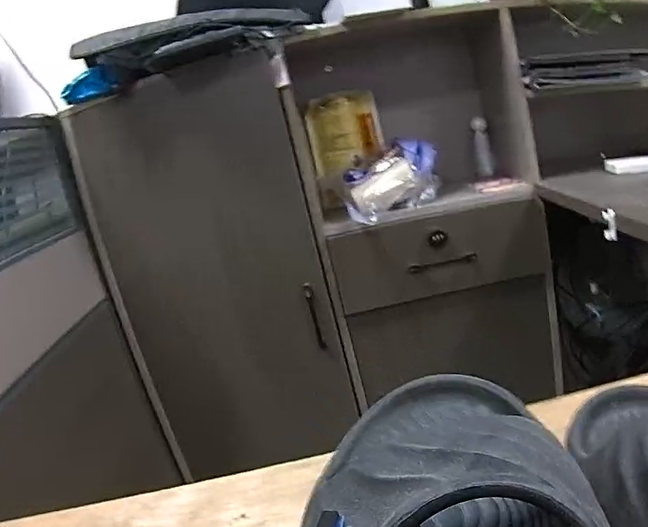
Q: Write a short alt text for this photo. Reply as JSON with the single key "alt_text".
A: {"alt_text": "Tilted view of grey office furniture behind a light wooden surface, with black rubbery objects in the foreground"}
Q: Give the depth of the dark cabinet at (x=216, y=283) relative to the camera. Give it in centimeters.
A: From where the picture was taken, the dark cabinet at (x=216, y=283) is about 107.2 cm away.
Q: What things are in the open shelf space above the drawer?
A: The shelf holds a yellow package, a clear and blue plastic bag with something in it, a slim grey bottle-like object and a small flat reddish item.
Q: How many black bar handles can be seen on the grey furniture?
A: Two handles
